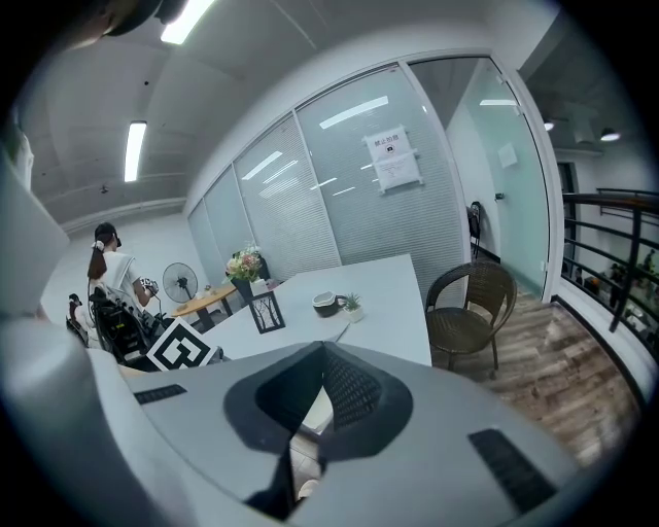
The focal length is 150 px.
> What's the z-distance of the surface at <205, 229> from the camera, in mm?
2414 mm
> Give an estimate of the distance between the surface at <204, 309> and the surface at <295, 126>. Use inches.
97.9 in
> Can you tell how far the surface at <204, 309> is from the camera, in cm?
178.5 cm
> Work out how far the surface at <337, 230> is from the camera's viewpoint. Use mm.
1388 mm
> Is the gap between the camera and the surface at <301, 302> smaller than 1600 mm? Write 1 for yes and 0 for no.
1
